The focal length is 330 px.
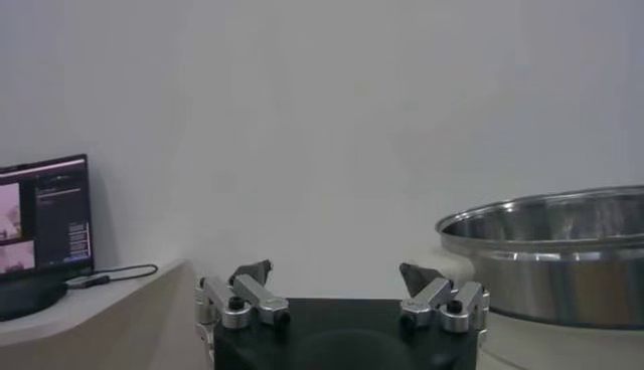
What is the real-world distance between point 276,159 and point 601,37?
0.715m

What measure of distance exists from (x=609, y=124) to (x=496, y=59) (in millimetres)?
272

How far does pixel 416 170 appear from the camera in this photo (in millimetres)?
699

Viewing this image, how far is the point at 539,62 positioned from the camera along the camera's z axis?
678mm

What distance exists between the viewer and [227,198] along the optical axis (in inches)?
28.36

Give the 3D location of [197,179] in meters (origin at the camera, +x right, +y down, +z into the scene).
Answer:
(-0.275, -0.015, 0.722)

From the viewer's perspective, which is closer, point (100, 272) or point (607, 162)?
point (100, 272)

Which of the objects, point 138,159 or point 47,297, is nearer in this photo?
point 47,297

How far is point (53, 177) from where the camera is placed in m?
0.712

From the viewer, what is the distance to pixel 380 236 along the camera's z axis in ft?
2.330

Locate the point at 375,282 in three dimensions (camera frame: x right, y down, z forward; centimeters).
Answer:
(11.3, 20.7, 71.6)

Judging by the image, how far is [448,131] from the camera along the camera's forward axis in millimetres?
692

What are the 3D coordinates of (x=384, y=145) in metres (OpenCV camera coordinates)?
(0.130, -0.087, 0.700)

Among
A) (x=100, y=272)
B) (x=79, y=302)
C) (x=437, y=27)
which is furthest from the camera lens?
(x=437, y=27)

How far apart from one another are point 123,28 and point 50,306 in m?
0.580

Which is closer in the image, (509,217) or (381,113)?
(509,217)

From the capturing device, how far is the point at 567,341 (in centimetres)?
28.0

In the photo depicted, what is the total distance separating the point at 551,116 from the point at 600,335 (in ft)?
1.828

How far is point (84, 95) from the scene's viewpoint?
2.389 feet

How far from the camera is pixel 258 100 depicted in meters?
0.710

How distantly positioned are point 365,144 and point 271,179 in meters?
0.216

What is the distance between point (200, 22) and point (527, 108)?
0.718m

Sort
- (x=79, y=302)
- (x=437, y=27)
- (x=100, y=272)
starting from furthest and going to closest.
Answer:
(x=437, y=27)
(x=100, y=272)
(x=79, y=302)
